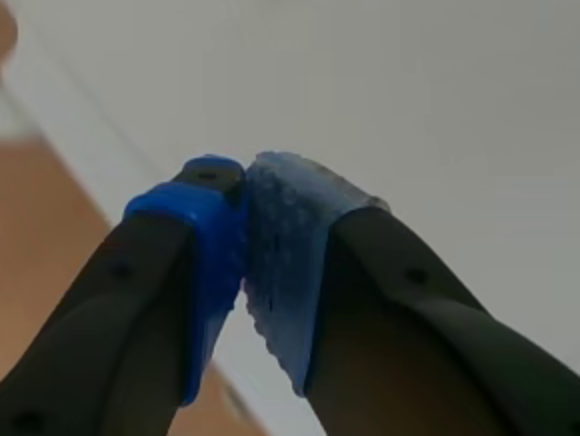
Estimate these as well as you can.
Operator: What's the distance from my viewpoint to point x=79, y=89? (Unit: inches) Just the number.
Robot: 10.7
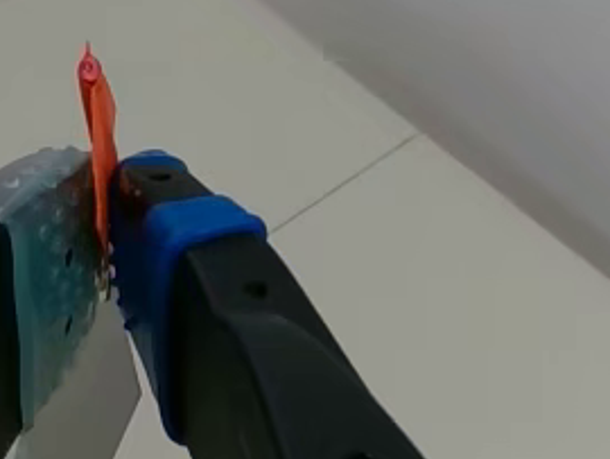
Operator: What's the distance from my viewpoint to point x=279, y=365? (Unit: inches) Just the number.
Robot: 3.1
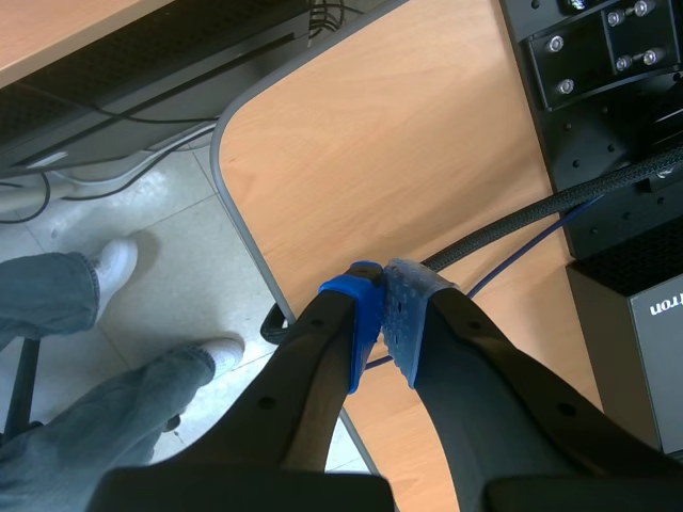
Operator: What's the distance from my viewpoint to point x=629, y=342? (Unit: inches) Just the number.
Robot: 12.3
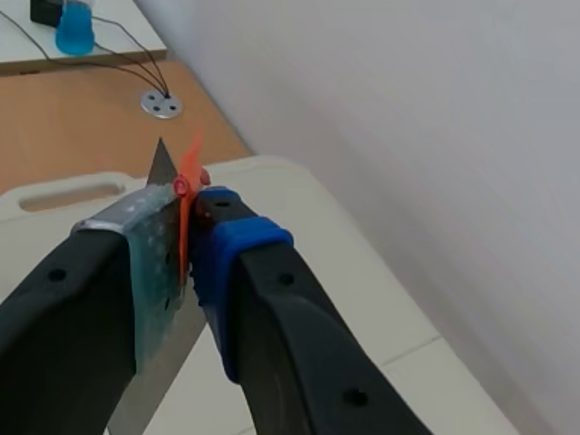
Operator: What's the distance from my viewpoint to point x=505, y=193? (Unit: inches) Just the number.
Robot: 26.0
